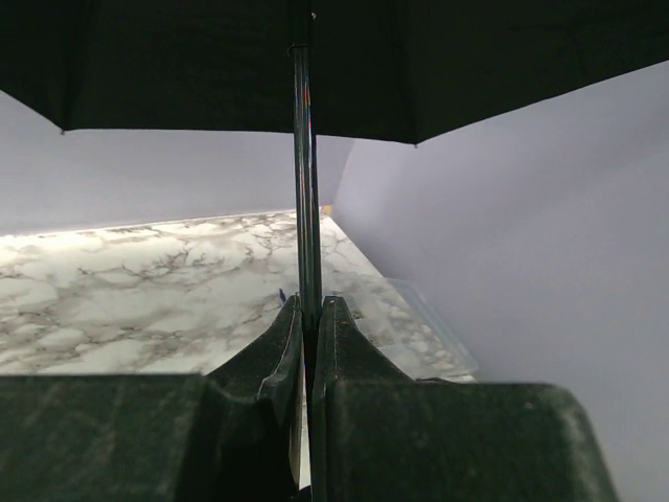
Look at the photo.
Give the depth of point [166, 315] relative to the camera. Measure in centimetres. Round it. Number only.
52
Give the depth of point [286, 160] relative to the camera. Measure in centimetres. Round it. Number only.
76
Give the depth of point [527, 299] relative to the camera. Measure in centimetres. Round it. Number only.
59
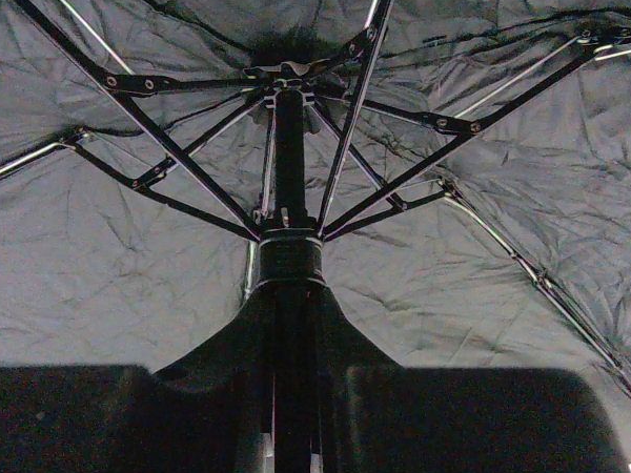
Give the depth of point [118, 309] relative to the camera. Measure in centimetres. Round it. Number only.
48
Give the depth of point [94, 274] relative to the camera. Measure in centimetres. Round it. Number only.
47
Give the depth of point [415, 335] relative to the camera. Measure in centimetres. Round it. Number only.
51
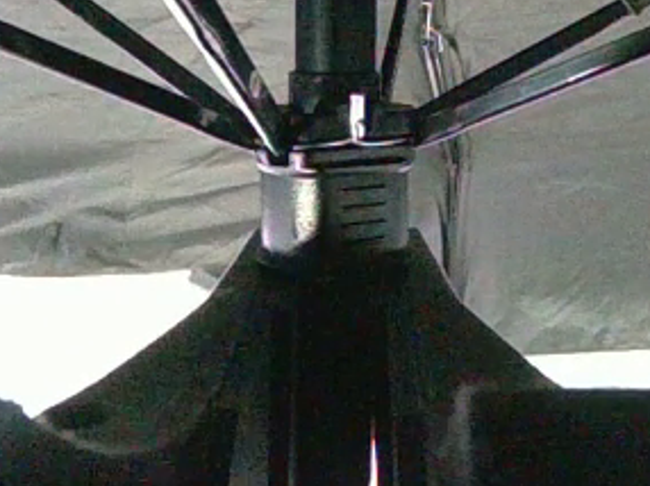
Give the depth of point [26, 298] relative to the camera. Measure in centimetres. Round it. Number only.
51
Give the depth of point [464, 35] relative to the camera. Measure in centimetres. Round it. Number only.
45
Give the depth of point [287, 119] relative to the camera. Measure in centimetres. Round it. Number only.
13
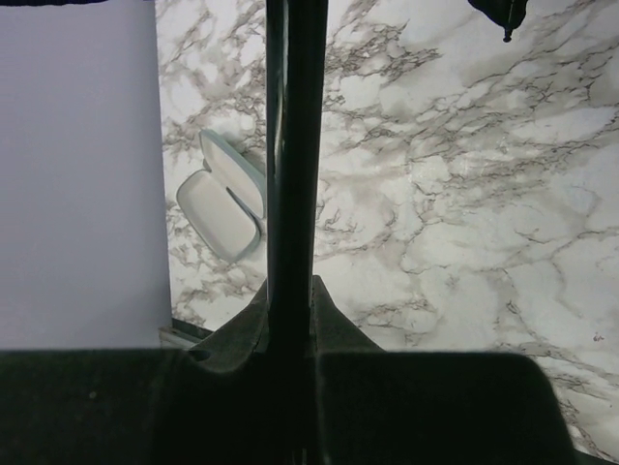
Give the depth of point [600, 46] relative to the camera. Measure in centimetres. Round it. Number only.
31
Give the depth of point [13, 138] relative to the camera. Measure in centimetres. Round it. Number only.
59
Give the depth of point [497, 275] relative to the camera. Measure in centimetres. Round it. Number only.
37
